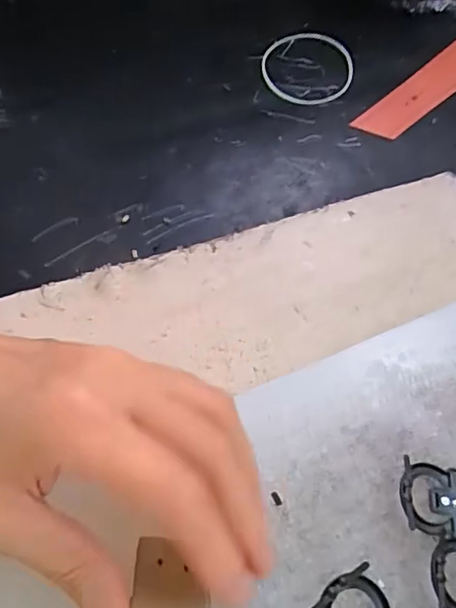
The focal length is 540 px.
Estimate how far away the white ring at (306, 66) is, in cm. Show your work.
Endpoints: (260, 69), (354, 69)
Real size ≈ 7.0 cm
Size in pixels = 354 - 260 = 94 px
Distance from the camera = focal length * real size / size in pixels = 540 * 7.0 / 94 = 40.2 cm
